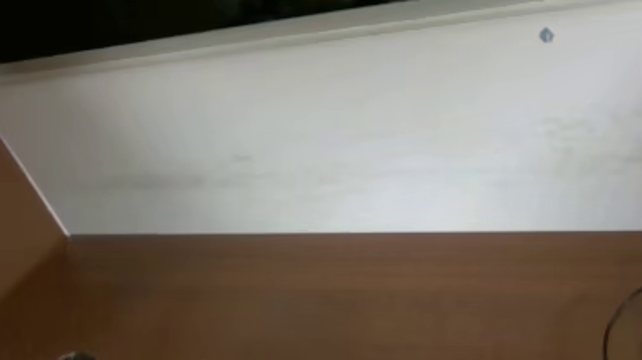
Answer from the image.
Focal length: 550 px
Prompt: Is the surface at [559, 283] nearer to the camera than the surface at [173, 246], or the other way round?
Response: surface at [559, 283]

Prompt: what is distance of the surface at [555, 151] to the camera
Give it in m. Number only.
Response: 0.795

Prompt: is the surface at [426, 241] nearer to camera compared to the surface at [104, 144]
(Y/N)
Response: Y

